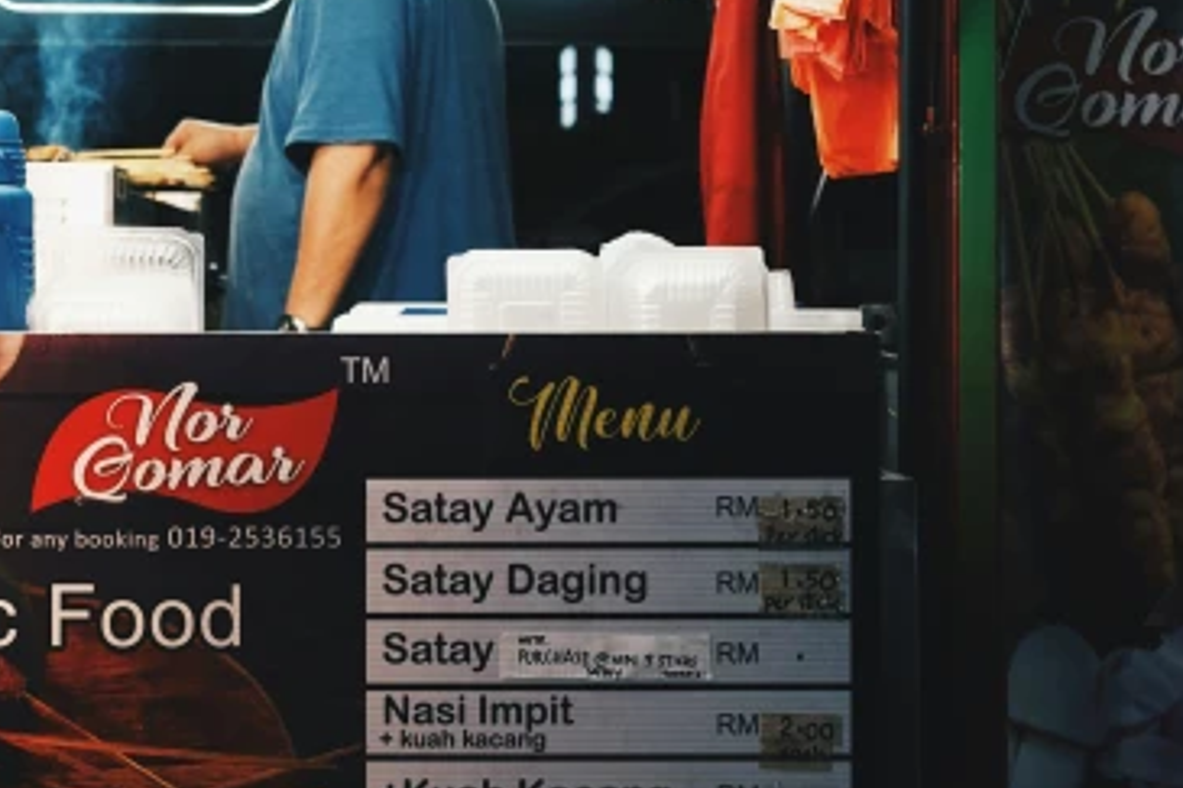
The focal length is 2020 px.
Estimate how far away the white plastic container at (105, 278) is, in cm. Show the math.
Edge pixels: (36, 278), (205, 278)
True size ≈ 21.3 cm
Size in the image = 205 − 36 = 169 px
Depth = focal length × true size ÷ size in the image = 2020 × 21.3 ÷ 169 = 254.6 cm
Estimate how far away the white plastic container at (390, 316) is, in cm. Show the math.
Edge pixels: (333, 321), (448, 321)
True size ≈ 14.4 cm
Size in the image = 448 − 333 = 115 px
Depth = focal length × true size ÷ size in the image = 2020 × 14.4 ÷ 115 = 252.9 cm
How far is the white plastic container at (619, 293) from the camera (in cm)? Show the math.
Edge pixels: (654, 234), (609, 327)
True size ≈ 12.9 cm
Size in the image = √((654 − 609)² + (327 − 234)²) = 103 px
Depth = focal length × true size ÷ size in the image = 2020 × 12.9 ÷ 103 = 253.0 cm
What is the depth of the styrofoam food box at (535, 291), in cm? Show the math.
Edge pixels: (446, 293), (605, 293)
True size ≈ 19.7 cm
Size in the image = 605 − 446 = 159 px
Depth = focal length × true size ÷ size in the image = 2020 × 19.7 ÷ 159 = 250.3 cm
